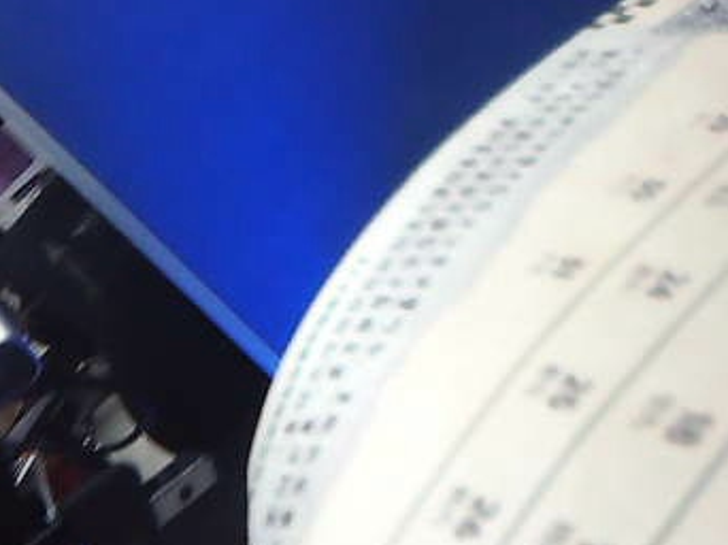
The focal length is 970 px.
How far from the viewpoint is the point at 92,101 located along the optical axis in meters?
0.502

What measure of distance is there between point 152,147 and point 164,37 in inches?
2.30

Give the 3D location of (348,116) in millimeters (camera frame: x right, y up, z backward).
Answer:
(-9, 84, -512)

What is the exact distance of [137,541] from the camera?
312 mm

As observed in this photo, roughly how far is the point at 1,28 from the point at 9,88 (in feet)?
0.100

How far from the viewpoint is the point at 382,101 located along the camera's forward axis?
1.677 ft

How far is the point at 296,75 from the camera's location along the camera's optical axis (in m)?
0.505

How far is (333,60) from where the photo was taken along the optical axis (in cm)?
50.4

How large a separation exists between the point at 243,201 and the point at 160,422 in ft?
3.760

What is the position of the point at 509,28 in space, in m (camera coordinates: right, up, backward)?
(0.077, 0.129, -0.506)

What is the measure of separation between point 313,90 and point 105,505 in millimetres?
261

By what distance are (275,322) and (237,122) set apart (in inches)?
4.39

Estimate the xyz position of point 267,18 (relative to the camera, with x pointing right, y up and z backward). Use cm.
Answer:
(-5.0, 13.2, -49.6)

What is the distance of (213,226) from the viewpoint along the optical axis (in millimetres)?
520

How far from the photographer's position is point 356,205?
0.523 meters

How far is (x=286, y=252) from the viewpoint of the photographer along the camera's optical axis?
524 millimetres

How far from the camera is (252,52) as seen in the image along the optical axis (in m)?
0.500
